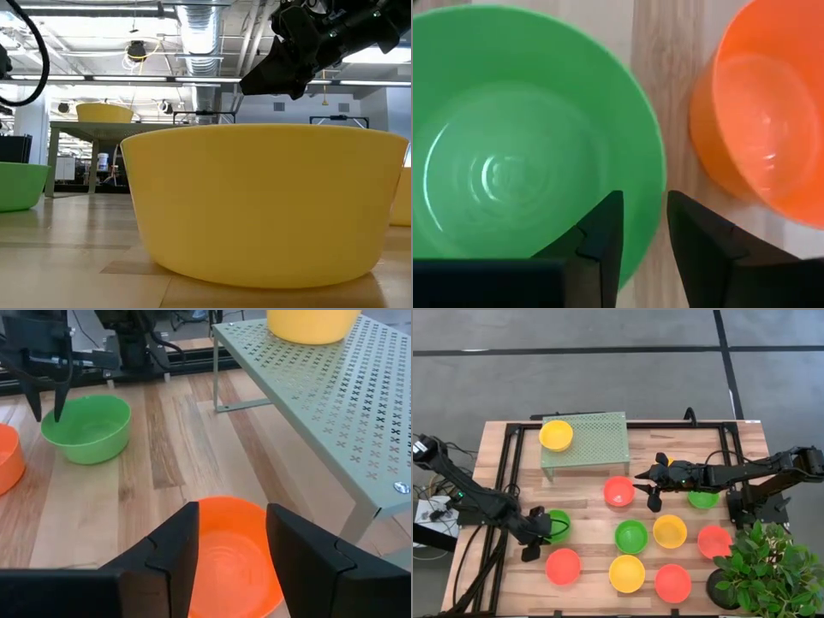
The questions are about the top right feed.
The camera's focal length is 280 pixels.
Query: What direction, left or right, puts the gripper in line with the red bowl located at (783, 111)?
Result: right
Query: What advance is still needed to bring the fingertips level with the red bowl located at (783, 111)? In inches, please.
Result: 3.3
